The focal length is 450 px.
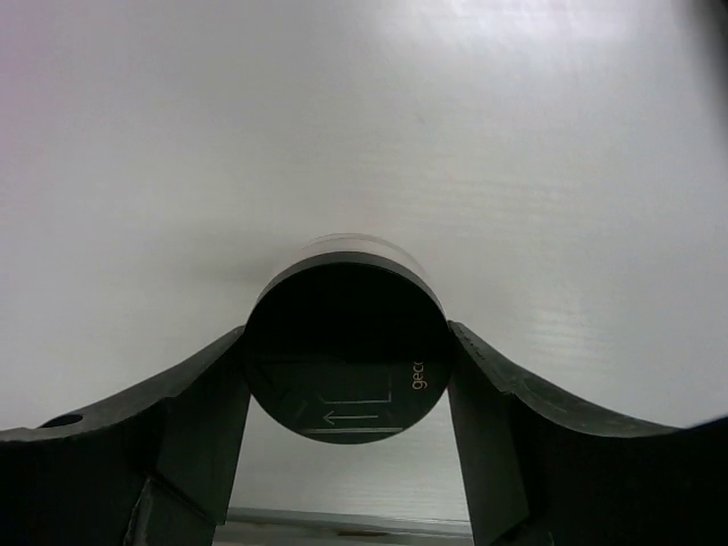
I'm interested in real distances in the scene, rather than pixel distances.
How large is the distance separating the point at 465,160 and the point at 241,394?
4.87 inches

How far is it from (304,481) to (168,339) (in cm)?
9.8

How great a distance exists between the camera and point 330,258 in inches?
4.85

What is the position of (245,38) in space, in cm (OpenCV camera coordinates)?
(-4.7, -9.2, 17.3)

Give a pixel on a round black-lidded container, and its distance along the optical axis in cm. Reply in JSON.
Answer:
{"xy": [347, 364], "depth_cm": 12.7}

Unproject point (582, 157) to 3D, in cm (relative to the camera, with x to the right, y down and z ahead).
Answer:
(8.8, -4.8, 18.1)

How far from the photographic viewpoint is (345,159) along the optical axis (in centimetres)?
18.4

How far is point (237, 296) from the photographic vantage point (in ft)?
0.660

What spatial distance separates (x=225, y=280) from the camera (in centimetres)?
19.9

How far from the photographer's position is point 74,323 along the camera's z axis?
20.6 centimetres

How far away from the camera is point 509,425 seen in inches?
3.23

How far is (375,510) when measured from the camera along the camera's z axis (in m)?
0.230

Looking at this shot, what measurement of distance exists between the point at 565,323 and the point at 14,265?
0.248 m

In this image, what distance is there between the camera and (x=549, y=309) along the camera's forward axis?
199 millimetres

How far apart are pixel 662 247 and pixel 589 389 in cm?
7.1
